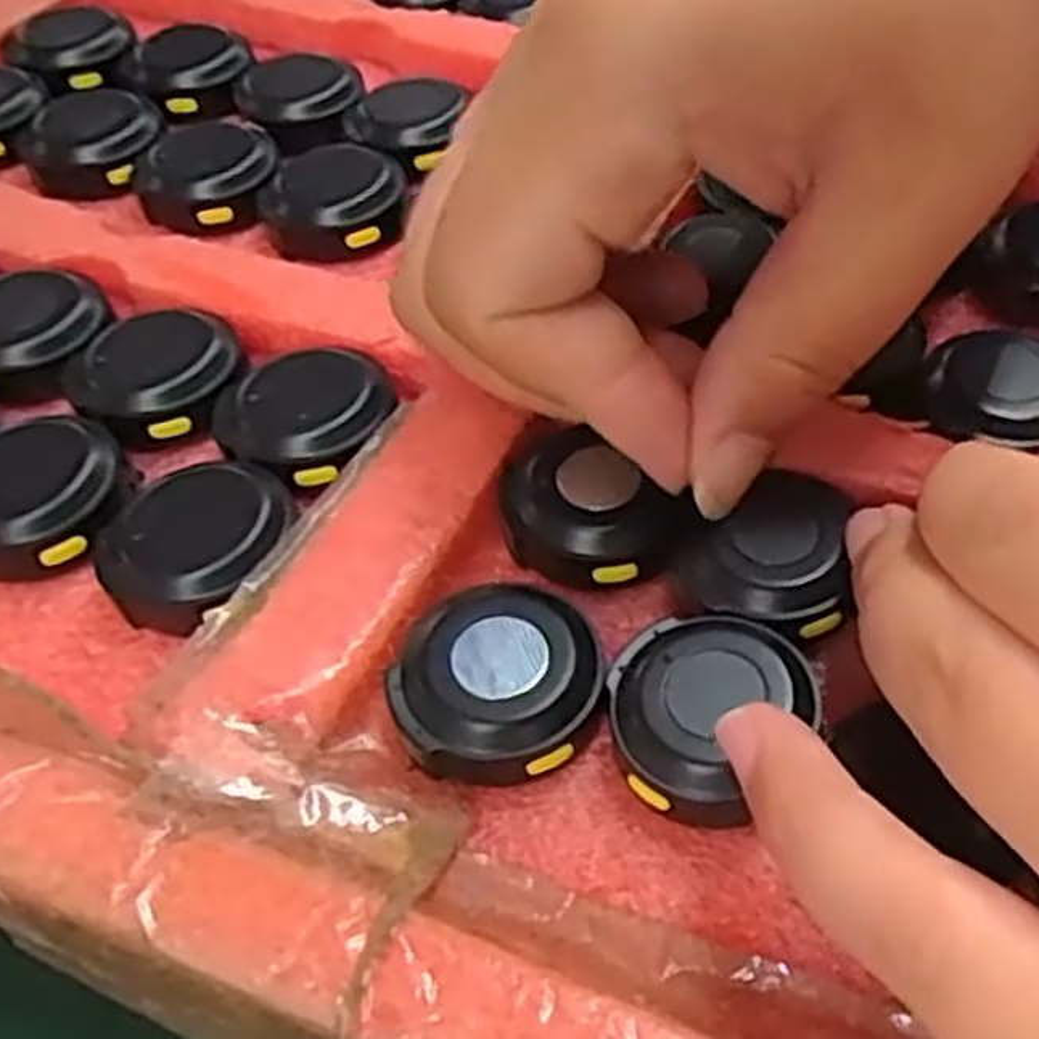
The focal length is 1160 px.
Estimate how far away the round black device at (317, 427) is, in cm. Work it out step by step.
Endpoints: (353, 350), (254, 464)
Physical size ~ 2.7 cm
Size in pixels = sqrt((353 - 254)**2 + (464 - 350)**2) = 151 px
Distance from the camera = focal length * physical size / size in pixels = 1160 * 2.7 / 151 = 20.7 cm
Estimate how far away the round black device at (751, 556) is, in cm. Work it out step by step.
Endpoints: (671, 566), (850, 566)
Physical size ~ 2.8 cm
Size in pixels = 850 - 671 = 179 px
Distance from the camera = focal length * physical size / size in pixels = 1160 * 2.8 / 179 = 18.1 cm
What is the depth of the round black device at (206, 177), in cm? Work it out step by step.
Endpoints: (135, 171), (274, 171)
Physical size ~ 3.0 cm
Size in pixels = 274 - 135 = 139 px
Distance from the camera = focal length * physical size / size in pixels = 1160 * 3.0 / 139 = 25.0 cm
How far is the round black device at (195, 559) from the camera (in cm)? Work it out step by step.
Endpoints: (123, 615), (270, 473)
Physical size ~ 3.3 cm
Size in pixels = sqrt((270 - 123)**2 + (615 - 473)**2) = 204 px
Distance from the camera = focal length * physical size / size in pixels = 1160 * 3.3 / 204 = 18.8 cm
